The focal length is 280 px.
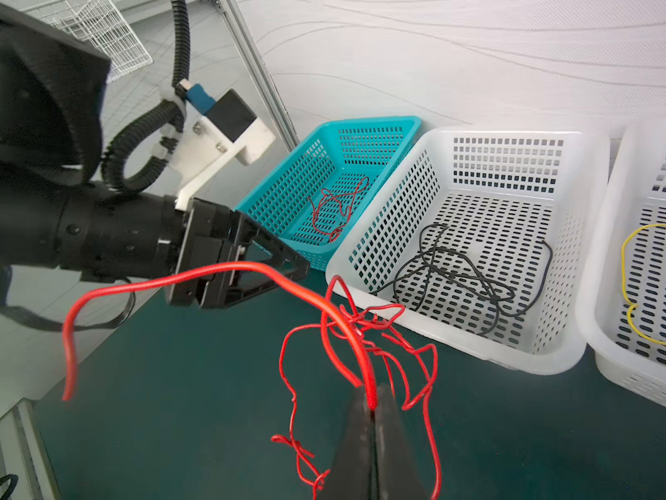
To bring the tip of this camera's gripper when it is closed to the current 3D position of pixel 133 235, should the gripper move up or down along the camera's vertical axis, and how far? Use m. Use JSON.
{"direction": "up", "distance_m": 0.057}

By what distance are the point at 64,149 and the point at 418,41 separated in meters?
0.492

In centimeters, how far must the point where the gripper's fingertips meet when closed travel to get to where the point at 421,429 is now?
25.2

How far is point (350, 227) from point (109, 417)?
0.451m

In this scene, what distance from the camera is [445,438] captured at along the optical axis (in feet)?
0.918

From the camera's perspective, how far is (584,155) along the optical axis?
340 millimetres

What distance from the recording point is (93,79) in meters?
0.163

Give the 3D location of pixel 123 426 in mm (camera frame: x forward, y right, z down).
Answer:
(457, -295, 235)

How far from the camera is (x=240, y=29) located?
665 millimetres

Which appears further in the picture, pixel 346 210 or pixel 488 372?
pixel 346 210

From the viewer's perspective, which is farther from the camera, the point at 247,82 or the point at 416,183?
the point at 247,82

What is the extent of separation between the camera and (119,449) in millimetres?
434

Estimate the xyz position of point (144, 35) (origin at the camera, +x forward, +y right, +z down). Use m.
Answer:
(0.573, -0.349, -0.379)

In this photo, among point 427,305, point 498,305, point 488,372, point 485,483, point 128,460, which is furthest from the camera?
point 128,460

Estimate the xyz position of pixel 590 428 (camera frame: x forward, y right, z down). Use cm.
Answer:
(23.5, 24.0, 15.7)

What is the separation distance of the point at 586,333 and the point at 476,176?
333 millimetres

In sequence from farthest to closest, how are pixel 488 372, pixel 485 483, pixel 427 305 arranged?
pixel 427 305 > pixel 488 372 > pixel 485 483

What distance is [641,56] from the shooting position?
293mm

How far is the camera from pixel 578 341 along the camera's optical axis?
194 millimetres

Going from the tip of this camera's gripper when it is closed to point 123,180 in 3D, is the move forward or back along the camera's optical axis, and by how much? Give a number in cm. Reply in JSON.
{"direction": "forward", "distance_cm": 9.4}

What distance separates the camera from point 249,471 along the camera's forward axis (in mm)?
342

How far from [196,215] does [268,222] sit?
15.41 inches

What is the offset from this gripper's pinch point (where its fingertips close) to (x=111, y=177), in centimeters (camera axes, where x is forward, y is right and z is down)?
(8.8, -14.0, -8.8)

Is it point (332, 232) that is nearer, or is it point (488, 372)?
point (488, 372)

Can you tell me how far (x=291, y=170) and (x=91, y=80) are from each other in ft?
1.506

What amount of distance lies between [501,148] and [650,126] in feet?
0.580

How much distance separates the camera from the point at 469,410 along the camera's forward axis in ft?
0.935
